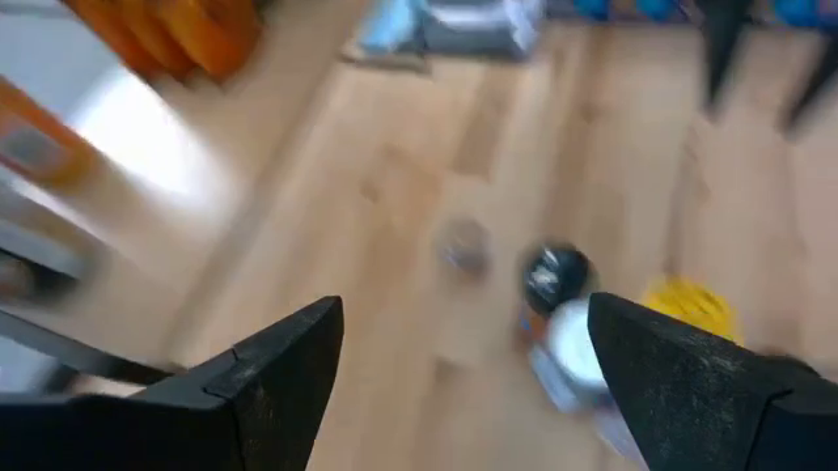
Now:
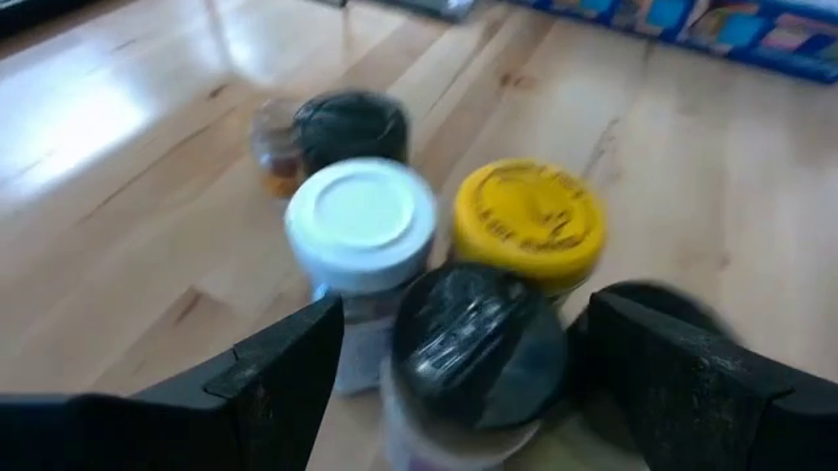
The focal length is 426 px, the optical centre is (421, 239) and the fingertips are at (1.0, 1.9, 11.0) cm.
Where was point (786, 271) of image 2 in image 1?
out of view
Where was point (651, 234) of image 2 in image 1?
[741, 244]
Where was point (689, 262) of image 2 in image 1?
[776, 260]
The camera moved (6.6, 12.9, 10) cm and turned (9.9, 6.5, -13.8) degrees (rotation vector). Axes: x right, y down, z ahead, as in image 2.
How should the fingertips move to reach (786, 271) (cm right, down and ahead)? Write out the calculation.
Match in image 1: out of view, so can't triangulate
Depth ≈ 26.3 cm
Right of the camera ≈ 22.9 cm
Down from the camera ≈ 2.0 cm
From the fingertips = (right, down, depth) - fingertips = (22.9, 2.0, 26.3) - (1.0, 1.9, 11.0) = (21.9, 0.1, 15.3) cm
Is that point where the fingertips would close? no
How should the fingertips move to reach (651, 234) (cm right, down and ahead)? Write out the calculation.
Match in image 1: (741, 244)
Lens distortion: small
With the camera's turn undone = (741, 244) rotated by (-9.9, -6.5, 13.8) degrees = (661, 383)
Parallax in y = 383 - 234 = 149 px
Pixels from centre = 383 - 239 = 144 px
Depth = (focal length · move down - pixels from centre · move ahead) / parallax = (426 · 12.9 - 144 · 10) / 149 = (5495.4 - 1440) / 149 = 4055.4 / 149 = 27.2 cm
Right of the camera = (x - centre x) · depth / focal length = (651 - 421) · 27.2 / 426 = 14.7 cm
Down from the camera = (y - centre y) · depth / focal length = (234 - 239) · 27.2 / 426 = -0.3 cm
From the fingertips = (right, down, depth) - fingertips = (14.7, -0.3, 27.2) - (1.0, 1.9, 11.0) = (13.7, -2.2, 16.2) cm
Is that point where the fingertips would close? no
